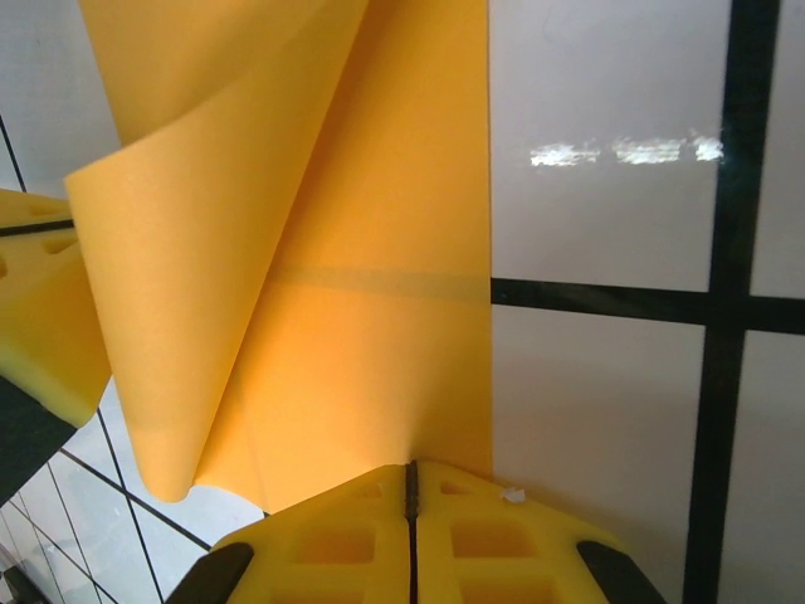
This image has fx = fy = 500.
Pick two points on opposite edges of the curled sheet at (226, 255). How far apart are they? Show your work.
Physical span ≈ 6.2 cm
Edges: (84, 255), (488, 255)
Span in pixels = 488 − 84 = 404 px
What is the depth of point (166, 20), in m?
0.095
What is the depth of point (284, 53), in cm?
6.2
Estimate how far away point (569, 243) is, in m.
0.064
